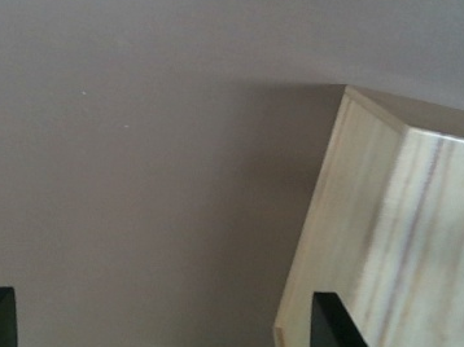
left or right the block ... right
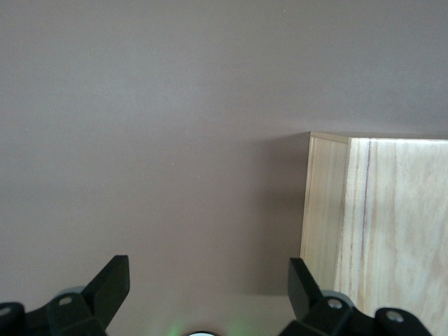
left or right the block ... right
